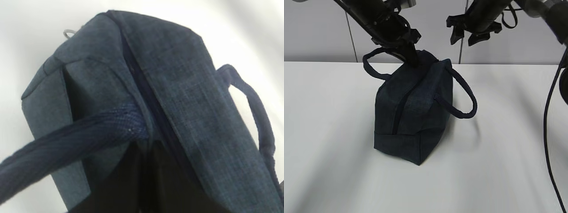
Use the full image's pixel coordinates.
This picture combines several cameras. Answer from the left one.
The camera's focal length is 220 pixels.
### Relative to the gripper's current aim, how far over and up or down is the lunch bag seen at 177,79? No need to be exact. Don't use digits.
Two centimetres right / four centimetres up

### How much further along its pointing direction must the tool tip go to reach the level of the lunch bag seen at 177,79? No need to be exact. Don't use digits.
Two centimetres

